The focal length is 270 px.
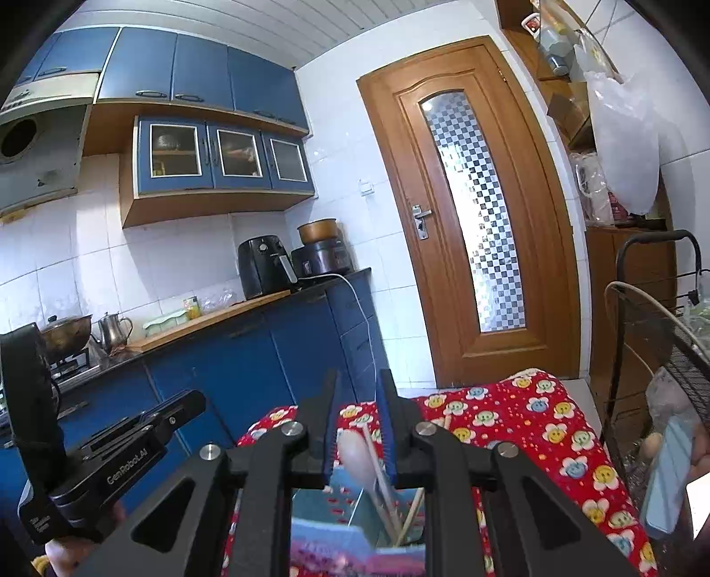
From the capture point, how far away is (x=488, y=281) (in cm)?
123.8

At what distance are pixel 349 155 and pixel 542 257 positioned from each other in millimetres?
1178

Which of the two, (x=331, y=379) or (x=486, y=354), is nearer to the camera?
(x=331, y=379)

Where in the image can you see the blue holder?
[351,501]

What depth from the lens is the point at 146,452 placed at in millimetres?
96

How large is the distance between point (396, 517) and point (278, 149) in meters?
1.65

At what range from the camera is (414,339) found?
1544 mm

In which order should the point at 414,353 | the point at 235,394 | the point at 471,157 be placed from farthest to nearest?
the point at 414,353 → the point at 471,157 → the point at 235,394

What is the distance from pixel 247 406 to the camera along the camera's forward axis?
2.670 feet

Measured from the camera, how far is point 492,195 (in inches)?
43.60

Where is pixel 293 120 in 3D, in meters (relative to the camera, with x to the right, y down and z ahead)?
(-0.382, -1.145, 1.335)

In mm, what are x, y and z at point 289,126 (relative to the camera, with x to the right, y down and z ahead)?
(-393, -1068, 1307)

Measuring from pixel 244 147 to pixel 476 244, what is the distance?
127.1 cm

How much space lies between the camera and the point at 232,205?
125.8 centimetres

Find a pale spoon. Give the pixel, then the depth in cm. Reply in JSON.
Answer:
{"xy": [355, 450], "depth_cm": 19.1}

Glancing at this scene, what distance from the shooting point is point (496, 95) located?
0.90 metres

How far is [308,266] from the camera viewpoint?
142.5 cm

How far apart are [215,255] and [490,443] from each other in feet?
4.69

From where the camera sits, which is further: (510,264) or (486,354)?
(486,354)
